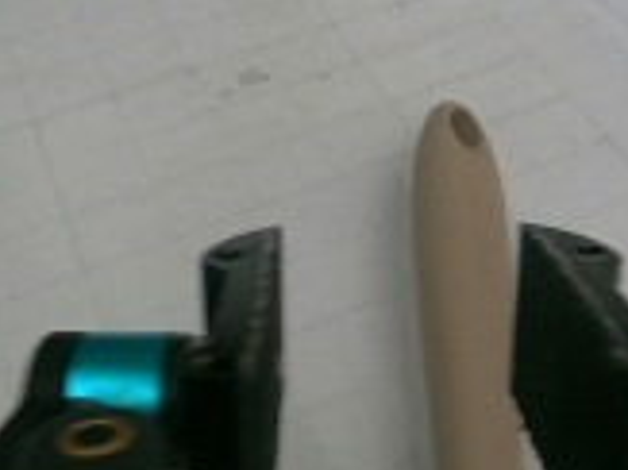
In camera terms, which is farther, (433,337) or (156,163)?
(156,163)

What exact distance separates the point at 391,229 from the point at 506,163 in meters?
0.038

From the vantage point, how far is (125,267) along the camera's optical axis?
0.208 meters

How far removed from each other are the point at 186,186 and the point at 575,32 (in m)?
0.128

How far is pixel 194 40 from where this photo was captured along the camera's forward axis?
10.27 inches

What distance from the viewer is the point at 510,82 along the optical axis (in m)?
0.244

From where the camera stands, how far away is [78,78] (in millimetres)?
252

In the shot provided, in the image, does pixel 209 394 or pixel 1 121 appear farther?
pixel 1 121

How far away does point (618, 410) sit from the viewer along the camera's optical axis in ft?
0.250

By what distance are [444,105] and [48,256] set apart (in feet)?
0.354

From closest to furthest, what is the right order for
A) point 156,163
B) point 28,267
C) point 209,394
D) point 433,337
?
point 209,394 → point 433,337 → point 28,267 → point 156,163

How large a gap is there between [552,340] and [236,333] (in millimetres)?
36

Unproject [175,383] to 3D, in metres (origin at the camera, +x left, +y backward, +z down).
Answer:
(0.013, -0.076, 0.014)

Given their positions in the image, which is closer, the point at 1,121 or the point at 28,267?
the point at 28,267

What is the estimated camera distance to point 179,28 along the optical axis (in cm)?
26.5

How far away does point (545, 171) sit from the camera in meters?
0.222

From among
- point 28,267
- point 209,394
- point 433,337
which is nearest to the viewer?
point 209,394

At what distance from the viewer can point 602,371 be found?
3.11 inches

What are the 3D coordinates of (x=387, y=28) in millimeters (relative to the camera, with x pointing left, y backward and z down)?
(-23, -261, -63)

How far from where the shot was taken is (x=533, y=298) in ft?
0.320

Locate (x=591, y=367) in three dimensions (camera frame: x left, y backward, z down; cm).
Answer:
(-2.7, -8.2, 1.3)

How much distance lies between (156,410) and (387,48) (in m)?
0.196

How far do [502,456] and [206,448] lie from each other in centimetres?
9.9
